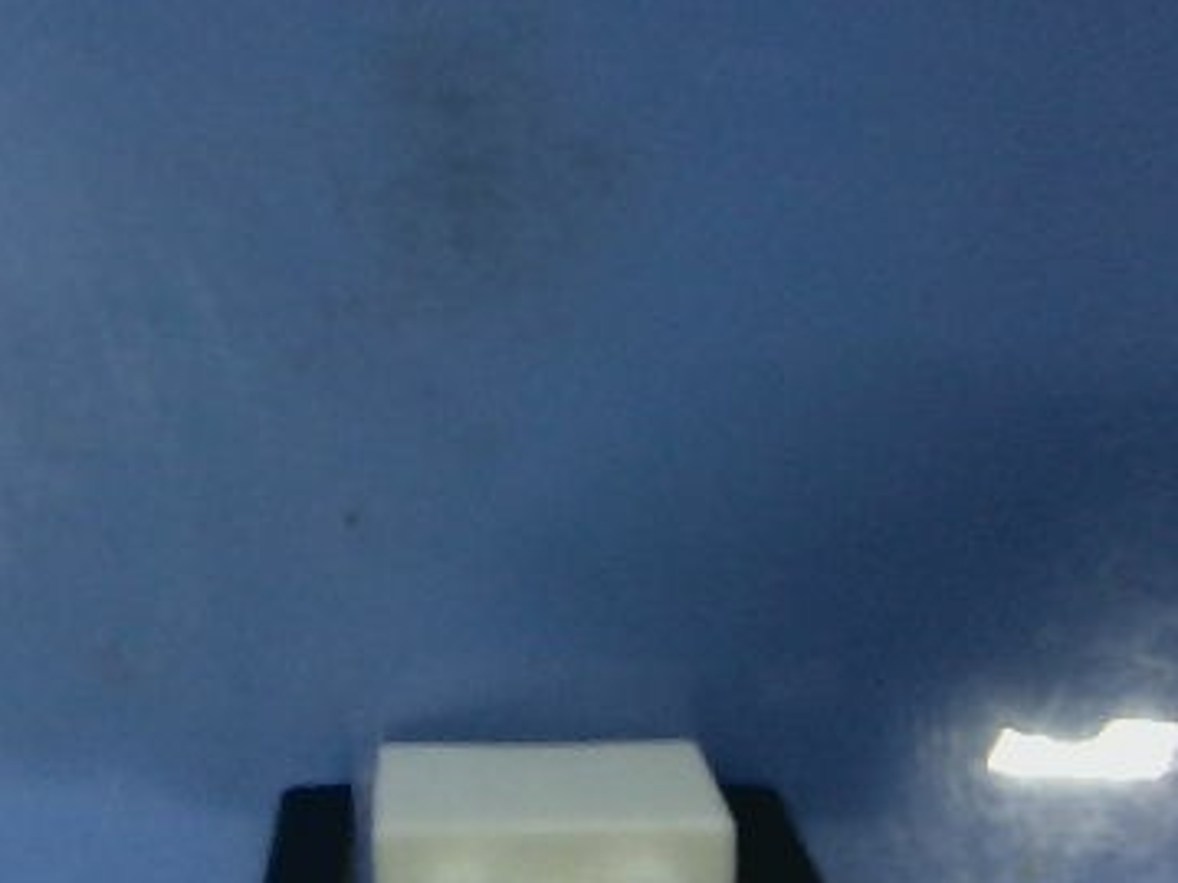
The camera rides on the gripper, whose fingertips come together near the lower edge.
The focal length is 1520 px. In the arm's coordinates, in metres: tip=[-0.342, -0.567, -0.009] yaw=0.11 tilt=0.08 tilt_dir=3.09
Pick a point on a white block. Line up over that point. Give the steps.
White block: at (552, 878)
Where the gripper would land: (543, 864)
Error right in the image ≈ 0.001 m
Error up in the image ≈ 0.008 m
Image right, in the arm's axes = (cos(yaw), sin(yaw)) = (cos(0.11), sin(0.11)) = (0.994, 0.110)
Image up, in the arm's axes = (-sin(yaw), cos(yaw)) = (-0.110, 0.994)
Move = error right * image right + error up * image up = 0.001 * (0.994, 0.110) + 0.008 * (-0.110, 0.994) = (0.000, 0.008) m
Goal = tip + move = (-0.342, -0.567) + (0.000, 0.008) = (-0.342, -0.559) m
Length of the move = sqrt(0.000^2 + 0.008^2) = 0.008 m
Lined up before moving (within 0.02 m)? 0.008 < 0.02, so yes
